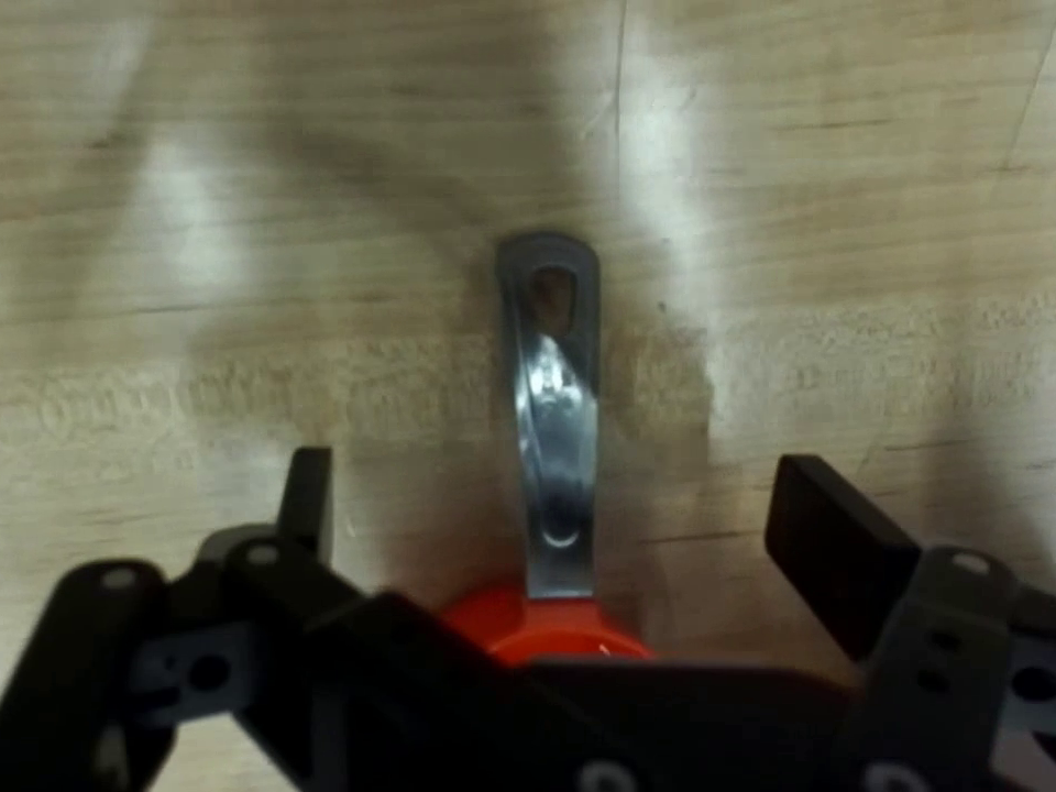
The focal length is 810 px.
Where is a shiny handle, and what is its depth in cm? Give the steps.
Location: (552, 361)
Opposite edges: (547, 233), (547, 597)
Size in the image = 597 - 233 = 364 px
Actual size ≈ 7.1 cm
Distance from the camera = focal length · actual size / size in the image = 810 · 7.1 / 364 = 15.8 cm
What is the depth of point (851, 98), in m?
0.158
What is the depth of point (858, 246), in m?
0.167
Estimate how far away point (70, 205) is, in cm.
15.3
